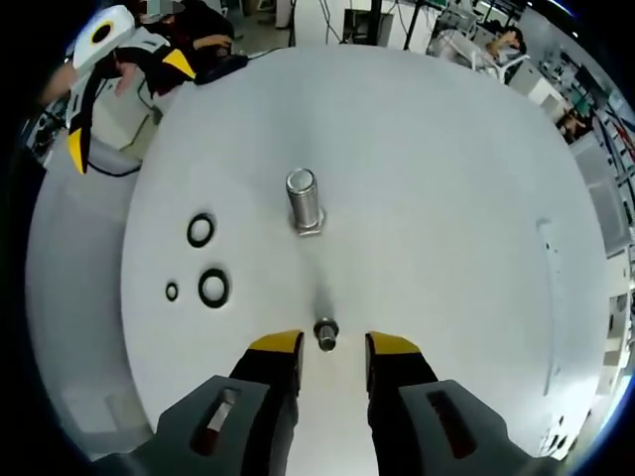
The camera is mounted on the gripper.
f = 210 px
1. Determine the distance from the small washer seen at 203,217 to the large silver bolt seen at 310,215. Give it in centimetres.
11.4 cm.
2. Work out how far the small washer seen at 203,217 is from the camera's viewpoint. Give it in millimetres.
183 mm.
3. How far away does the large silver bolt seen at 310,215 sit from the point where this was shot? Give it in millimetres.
152 mm.
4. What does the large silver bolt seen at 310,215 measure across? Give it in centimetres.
1.8 cm.
